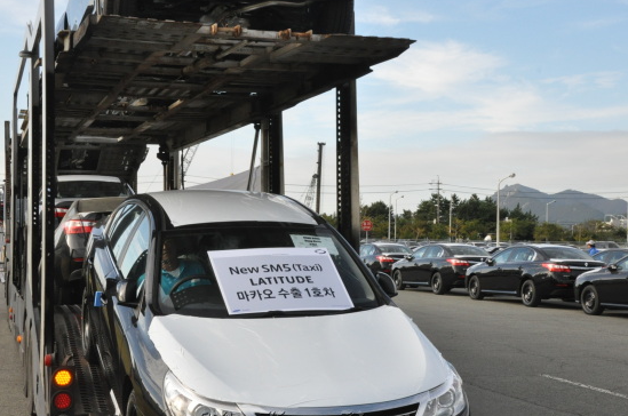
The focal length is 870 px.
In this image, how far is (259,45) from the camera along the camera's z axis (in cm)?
677

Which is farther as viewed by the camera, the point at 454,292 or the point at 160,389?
the point at 454,292

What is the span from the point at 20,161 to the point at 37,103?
12.0ft

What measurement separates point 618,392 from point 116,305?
582 centimetres

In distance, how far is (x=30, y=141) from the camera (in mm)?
6523

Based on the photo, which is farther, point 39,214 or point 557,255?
point 557,255

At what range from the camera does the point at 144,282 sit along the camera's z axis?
5.23m

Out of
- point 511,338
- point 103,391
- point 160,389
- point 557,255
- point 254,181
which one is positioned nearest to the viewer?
point 160,389

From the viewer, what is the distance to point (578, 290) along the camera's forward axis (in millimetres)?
18444

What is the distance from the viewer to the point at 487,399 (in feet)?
28.4

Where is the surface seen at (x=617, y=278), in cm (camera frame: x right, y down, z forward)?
(596, 138, 1701)

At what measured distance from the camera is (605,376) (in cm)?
1002

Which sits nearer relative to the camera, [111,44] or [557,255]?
[111,44]

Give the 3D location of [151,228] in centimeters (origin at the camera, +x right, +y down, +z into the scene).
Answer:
(-106, 13, 566)

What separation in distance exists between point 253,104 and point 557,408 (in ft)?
14.1

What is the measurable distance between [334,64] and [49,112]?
276 cm

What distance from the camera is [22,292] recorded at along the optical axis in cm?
802

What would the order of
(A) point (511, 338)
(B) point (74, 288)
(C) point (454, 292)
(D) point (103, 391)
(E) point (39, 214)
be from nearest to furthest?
1. (D) point (103, 391)
2. (E) point (39, 214)
3. (B) point (74, 288)
4. (A) point (511, 338)
5. (C) point (454, 292)

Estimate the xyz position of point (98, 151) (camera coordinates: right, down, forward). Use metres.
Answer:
(-3.24, -0.85, 13.04)

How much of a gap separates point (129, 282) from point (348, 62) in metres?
3.12

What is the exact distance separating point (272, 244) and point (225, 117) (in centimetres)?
429

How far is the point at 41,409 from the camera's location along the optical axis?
5821 mm

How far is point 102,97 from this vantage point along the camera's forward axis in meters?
8.72
